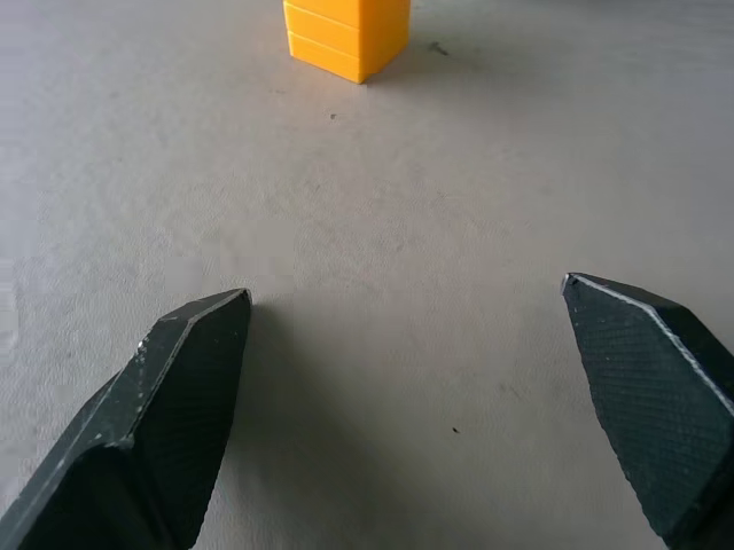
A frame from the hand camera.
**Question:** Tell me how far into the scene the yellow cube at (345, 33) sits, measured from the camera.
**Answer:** Estimated at 13.8 cm.

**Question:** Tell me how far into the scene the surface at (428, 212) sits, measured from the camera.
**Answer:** Estimated at 12.0 cm.

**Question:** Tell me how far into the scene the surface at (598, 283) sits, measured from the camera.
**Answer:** Estimated at 8.7 cm.

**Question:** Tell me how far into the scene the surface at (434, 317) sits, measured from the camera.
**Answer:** Estimated at 10.3 cm.

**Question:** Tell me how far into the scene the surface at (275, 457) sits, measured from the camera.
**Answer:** Estimated at 8.4 cm.

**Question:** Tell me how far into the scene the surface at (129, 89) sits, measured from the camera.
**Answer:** Estimated at 14.8 cm.

